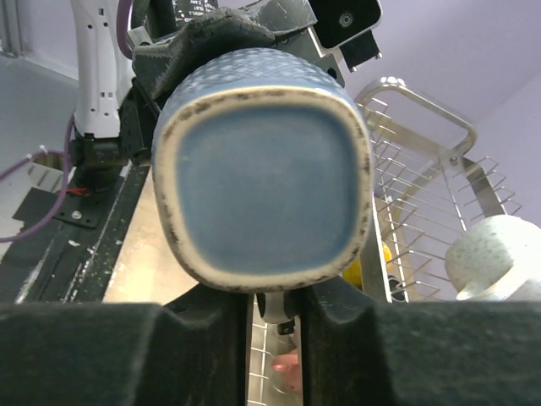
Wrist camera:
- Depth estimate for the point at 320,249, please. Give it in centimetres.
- ~7.9 centimeters
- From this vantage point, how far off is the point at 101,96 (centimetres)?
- ~46.2 centimeters
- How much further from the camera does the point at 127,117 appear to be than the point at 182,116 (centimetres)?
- ~22.4 centimeters
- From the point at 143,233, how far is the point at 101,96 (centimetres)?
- ~25.0 centimeters
